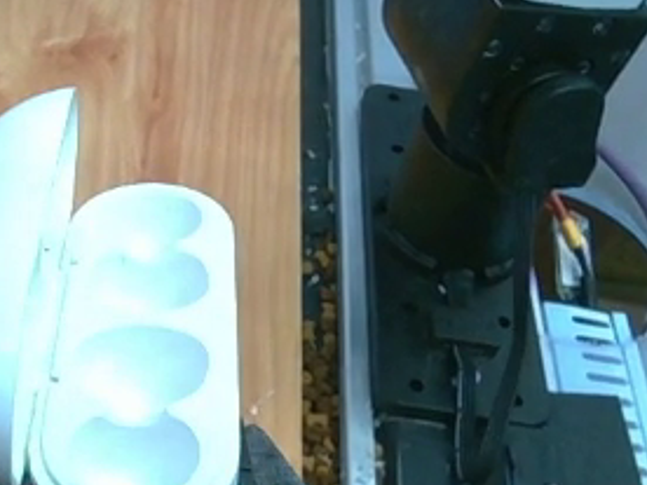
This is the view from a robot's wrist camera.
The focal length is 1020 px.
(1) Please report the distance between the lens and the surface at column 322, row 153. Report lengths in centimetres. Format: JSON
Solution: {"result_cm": 52.9}
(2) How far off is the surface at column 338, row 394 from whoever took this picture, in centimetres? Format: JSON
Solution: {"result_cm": 41.3}
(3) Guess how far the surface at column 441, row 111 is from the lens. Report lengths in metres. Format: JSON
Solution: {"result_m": 0.377}
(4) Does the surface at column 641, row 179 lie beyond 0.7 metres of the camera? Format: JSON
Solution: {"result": false}
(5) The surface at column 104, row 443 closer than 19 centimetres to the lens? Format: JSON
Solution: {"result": true}
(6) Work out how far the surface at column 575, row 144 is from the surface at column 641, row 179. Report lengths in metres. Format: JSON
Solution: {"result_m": 0.172}
